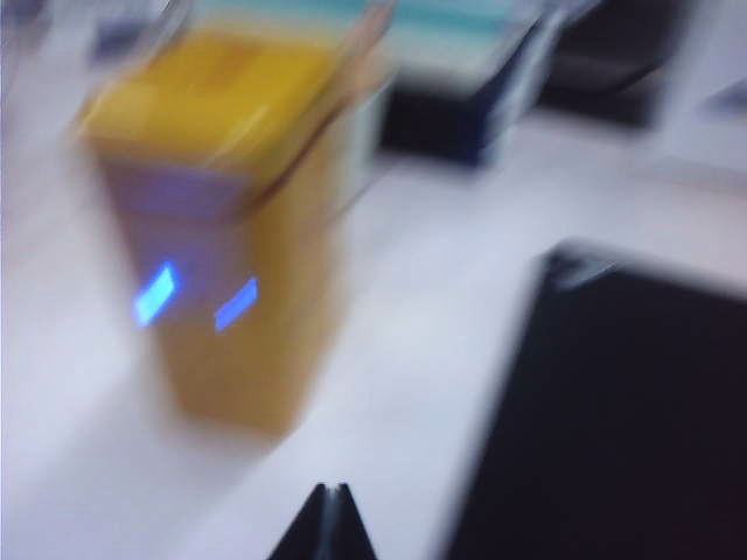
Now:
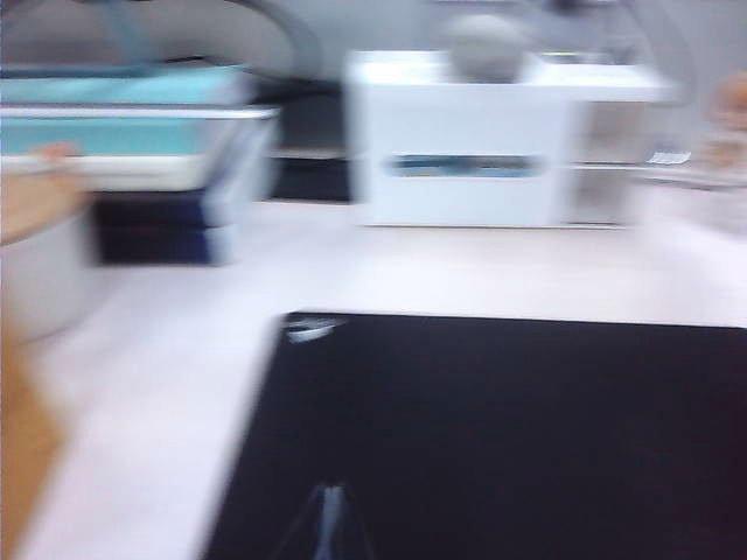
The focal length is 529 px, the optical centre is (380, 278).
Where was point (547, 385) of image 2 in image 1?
out of view
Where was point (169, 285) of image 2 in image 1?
[431, 186]
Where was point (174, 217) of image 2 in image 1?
[448, 116]
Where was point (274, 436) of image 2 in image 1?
[552, 375]
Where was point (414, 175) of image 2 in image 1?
[731, 115]
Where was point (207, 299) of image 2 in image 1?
[469, 209]
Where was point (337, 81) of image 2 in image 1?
out of view
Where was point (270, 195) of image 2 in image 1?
[532, 110]
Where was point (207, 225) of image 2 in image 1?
[479, 131]
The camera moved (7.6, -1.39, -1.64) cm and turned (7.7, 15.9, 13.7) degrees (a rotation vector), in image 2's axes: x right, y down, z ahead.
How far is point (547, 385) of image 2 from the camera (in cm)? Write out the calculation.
Match in image 1: out of view, so can't triangulate
Depth ≈ 30.1 cm
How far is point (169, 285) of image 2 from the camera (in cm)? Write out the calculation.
Match in image 1: (431, 186)
Lens distortion: small
Corrected for the turn = (431, 186) rotated by (-7.7, -15.9, -13.7) degrees = (270, 265)
Parallax in x = 270 - 169 = 101 px
Pixels from centre = 270 - 380 = -110 px
Depth = (focal length * move right - pixels from centre * move ahead) / parallax = (529 * 7.6 - (-110) * (-1.64)) / 101 = (4020.4 - 180.4) / 101 = 3840 / 101 = 38.0 cm
